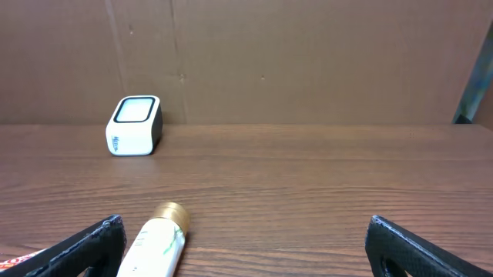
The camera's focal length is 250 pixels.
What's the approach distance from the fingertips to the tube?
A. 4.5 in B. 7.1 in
A
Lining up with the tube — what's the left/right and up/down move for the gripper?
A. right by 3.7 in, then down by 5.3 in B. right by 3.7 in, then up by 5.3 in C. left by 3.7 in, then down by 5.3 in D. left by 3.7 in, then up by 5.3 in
C
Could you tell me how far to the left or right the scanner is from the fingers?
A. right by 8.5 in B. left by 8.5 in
B
